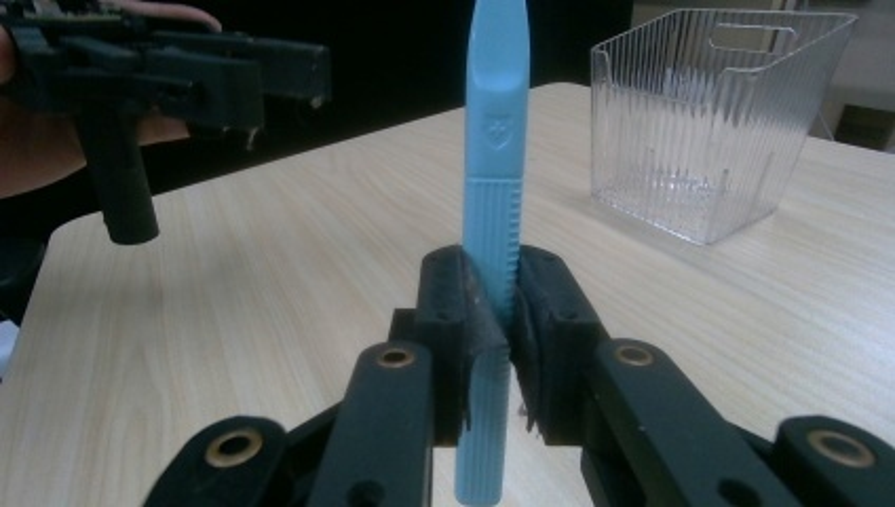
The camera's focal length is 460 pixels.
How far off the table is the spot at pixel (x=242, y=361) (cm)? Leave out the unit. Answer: 0.0
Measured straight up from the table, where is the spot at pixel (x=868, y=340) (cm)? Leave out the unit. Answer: 0.0
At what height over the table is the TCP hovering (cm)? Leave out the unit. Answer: 10.1
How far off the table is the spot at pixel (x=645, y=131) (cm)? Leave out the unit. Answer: 6.2
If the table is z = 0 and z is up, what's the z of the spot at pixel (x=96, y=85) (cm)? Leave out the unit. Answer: 13.9
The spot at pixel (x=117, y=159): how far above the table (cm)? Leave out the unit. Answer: 9.8
